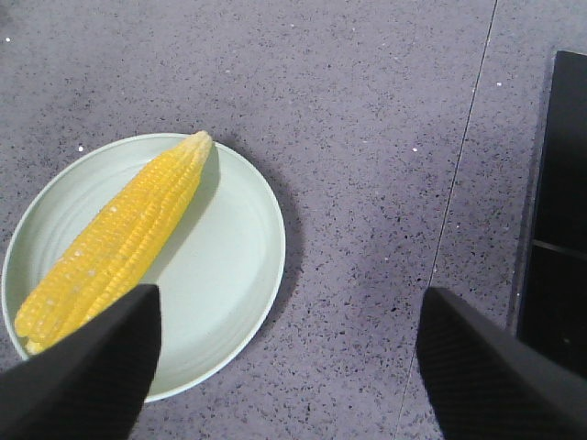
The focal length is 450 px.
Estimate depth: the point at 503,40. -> 431 mm.
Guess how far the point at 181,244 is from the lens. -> 343 mm.
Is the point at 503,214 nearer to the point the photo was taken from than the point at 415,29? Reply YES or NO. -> YES.
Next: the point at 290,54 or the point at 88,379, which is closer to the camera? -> The point at 88,379.
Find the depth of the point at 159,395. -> 274 mm.
